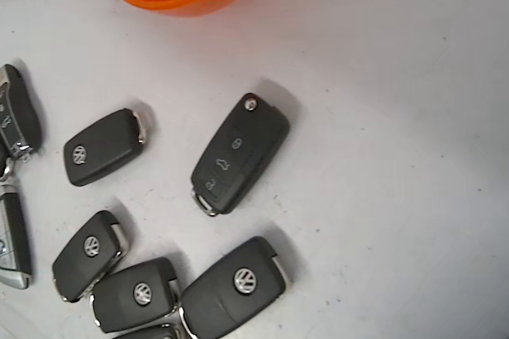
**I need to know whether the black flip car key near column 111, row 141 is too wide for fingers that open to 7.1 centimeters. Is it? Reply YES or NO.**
NO

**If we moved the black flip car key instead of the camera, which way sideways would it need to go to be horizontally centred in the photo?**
right

